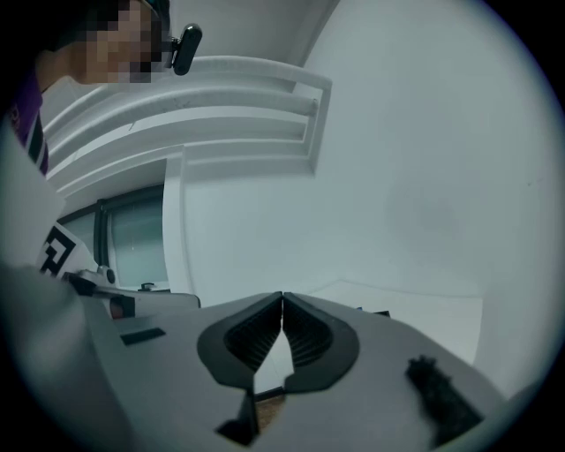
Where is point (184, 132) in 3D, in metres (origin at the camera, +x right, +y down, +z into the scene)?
(-0.724, -0.683, 0.723)

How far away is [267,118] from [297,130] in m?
0.284

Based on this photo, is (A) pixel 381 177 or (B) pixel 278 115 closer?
(A) pixel 381 177

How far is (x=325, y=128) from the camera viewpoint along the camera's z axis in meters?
0.773

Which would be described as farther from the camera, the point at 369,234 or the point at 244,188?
the point at 244,188

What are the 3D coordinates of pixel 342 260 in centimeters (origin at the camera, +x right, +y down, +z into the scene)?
(40.5, 24.0, 85.2)

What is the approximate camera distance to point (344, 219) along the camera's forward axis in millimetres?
784

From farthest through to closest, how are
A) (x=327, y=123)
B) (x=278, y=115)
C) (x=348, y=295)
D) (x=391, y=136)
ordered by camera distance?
(x=278, y=115) → (x=327, y=123) → (x=348, y=295) → (x=391, y=136)

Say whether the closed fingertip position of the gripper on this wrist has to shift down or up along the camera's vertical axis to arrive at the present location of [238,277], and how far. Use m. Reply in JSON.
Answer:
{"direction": "down", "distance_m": 0.236}

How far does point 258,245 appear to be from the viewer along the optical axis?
0.767 m

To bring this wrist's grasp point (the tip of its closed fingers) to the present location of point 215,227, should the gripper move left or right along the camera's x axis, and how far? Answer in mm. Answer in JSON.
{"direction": "left", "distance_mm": 378}

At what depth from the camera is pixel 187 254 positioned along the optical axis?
637mm

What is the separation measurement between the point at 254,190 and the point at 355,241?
69.9cm

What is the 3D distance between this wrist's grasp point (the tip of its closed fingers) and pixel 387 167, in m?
0.674

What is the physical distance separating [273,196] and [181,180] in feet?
1.949

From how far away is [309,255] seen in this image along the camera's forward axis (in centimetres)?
84.9

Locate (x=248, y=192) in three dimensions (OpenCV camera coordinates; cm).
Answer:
(-22.0, -21.7, 82.2)

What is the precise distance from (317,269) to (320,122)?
104.3cm

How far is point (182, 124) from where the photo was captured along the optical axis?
0.665 meters

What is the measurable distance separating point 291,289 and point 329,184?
0.723m

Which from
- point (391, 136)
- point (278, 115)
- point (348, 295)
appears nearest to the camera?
point (391, 136)

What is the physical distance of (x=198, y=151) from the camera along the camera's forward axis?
2.536 ft

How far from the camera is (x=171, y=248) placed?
1.919 ft

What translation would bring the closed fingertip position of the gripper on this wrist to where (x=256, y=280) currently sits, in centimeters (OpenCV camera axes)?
(-14.3, 25.7, 61.3)

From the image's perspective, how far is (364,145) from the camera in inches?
21.72

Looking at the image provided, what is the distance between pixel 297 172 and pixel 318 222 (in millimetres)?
411

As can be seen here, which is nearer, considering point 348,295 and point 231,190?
point 348,295
